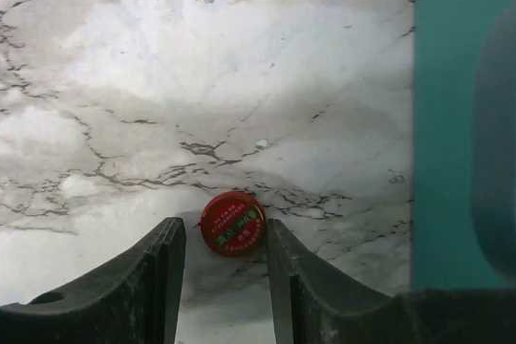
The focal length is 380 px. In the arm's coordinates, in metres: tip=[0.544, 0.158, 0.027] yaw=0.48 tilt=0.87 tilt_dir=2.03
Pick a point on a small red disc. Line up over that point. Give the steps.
Small red disc: at (233, 220)
Going straight down, the gripper lands at: (223, 228)
Gap right in the image ~ 0.004 m
Gap up in the image ~ 0.004 m
Image right, in the arm's axes = (cos(yaw), sin(yaw)) = (cos(0.48), sin(0.48)) = (0.887, 0.462)
Image up, in the arm's axes = (-sin(yaw), cos(yaw)) = (-0.462, 0.887)
Move = gap right * image right + gap up * image up = 0.004 * (0.887, 0.462) + 0.004 * (-0.462, 0.887) = (0.002, 0.005) m
Goal = tip + move = (0.544, 0.158) + (0.002, 0.005) = (0.546, 0.163) m
Length of the move = sqrt(0.002**2 + 0.005**2) = 0.005 m
Already lined up (within 0.02 m)? 0.005 < 0.02, so yes
